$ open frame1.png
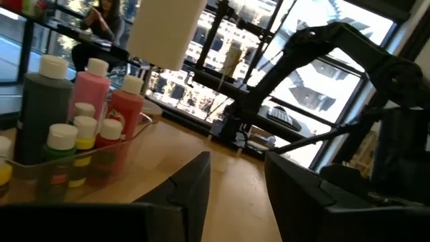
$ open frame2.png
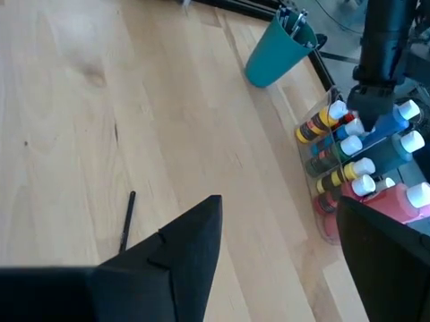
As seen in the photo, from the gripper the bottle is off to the right.
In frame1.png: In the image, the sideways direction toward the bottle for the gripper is left.
